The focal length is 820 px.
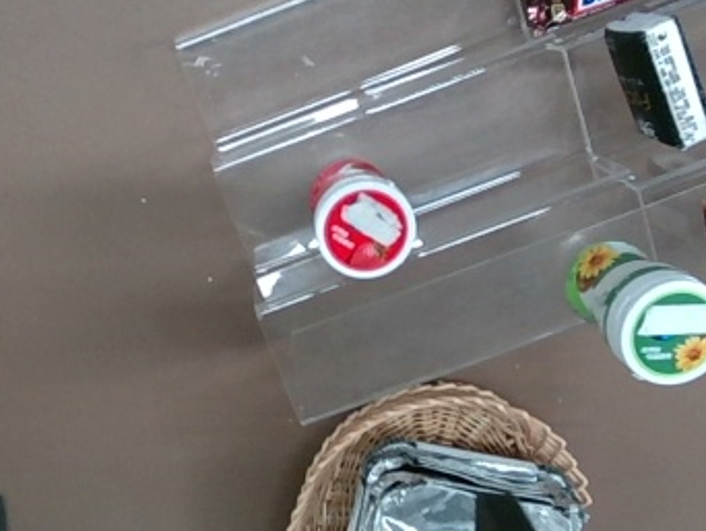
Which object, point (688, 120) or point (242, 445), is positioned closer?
point (688, 120)

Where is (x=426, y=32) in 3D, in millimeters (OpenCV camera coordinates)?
(50, -161, 559)

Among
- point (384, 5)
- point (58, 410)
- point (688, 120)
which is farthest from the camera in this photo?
point (58, 410)

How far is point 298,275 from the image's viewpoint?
0.583m

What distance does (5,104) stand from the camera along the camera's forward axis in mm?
554

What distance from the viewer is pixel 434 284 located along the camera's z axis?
50.6 cm

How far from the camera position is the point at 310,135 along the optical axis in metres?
0.570

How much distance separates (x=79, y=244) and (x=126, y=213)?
4.3 centimetres

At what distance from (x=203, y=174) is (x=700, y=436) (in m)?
0.437

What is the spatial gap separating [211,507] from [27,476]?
0.145 m

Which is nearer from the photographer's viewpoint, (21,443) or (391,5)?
(391,5)

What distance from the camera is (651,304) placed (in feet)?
1.219

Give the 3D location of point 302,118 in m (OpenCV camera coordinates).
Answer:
(-0.035, -0.102, 0.567)

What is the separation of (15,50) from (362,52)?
0.239 metres

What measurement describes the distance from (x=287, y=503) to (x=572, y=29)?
416mm

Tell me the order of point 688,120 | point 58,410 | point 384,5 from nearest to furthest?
1. point 688,120
2. point 384,5
3. point 58,410

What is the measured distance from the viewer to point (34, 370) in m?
0.614

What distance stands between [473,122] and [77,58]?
281 mm

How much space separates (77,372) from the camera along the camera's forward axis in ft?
2.025

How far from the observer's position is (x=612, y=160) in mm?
595

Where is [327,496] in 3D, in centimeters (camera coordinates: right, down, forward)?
(-2.0, 17.5, 63.0)

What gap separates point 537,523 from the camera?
1.920 ft

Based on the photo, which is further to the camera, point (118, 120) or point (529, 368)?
point (529, 368)
